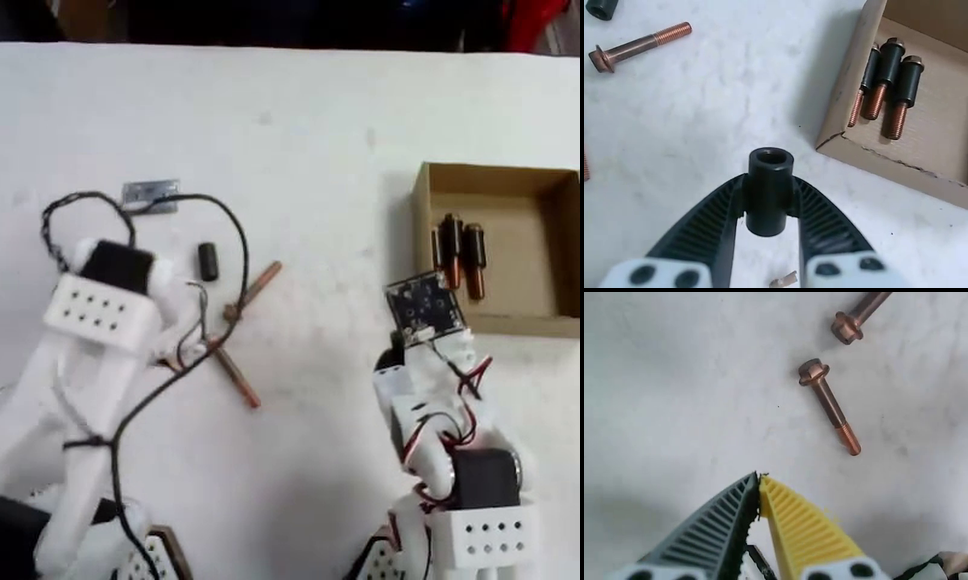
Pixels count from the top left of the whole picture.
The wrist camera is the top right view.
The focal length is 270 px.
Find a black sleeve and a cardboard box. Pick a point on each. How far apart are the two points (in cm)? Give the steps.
Black sleeve: at (769, 198), depth ≈ 11.9 cm
Cardboard box: at (845, 96), depth ≈ 18.2 cm
Difference across the image ≈ 7.4 cm
Depth difference = 18.2 - 11.9 = 6.3 cm
Total distance = √(difference across the image² + depth difference²) = √(7.4² + 6.3²) = 9.7 cm
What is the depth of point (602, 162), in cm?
18.3
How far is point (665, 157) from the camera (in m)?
0.191
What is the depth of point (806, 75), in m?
0.227
